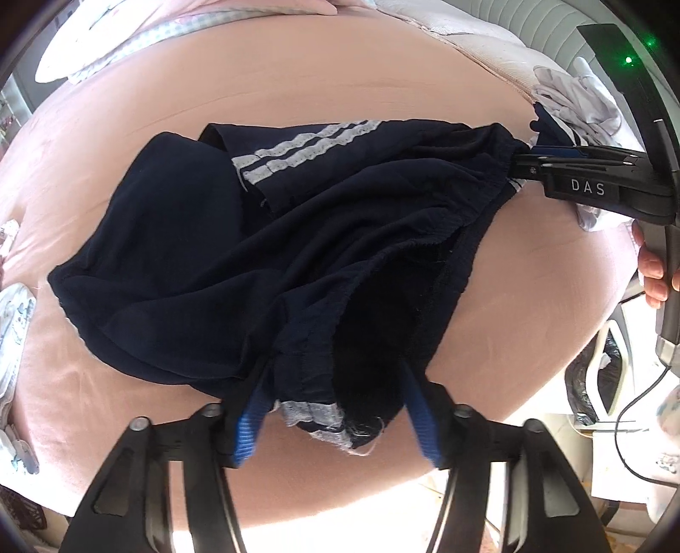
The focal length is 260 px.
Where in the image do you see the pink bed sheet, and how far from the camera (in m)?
[322,76], 0.176 m

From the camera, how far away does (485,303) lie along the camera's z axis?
0.158 meters

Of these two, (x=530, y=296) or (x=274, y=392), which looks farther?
(x=530, y=296)

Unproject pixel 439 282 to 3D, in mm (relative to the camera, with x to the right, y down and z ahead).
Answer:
(55, -6, 137)

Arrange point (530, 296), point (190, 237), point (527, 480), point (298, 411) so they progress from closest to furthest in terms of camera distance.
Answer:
point (527, 480)
point (298, 411)
point (190, 237)
point (530, 296)

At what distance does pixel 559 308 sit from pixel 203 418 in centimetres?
25.3

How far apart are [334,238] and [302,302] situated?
3.7 centimetres

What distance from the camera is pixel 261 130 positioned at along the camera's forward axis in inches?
5.33

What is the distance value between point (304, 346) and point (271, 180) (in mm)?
85

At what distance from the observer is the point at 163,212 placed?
0.408 feet

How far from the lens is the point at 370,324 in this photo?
0.408 feet

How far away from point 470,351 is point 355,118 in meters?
0.183

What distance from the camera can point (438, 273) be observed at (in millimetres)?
139

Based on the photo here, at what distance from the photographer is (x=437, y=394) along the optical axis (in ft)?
0.265

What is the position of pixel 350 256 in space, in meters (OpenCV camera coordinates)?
(0.006, -0.017, 0.123)

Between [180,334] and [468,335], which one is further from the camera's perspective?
[468,335]

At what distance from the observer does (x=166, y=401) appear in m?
0.110

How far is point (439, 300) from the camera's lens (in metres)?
0.134
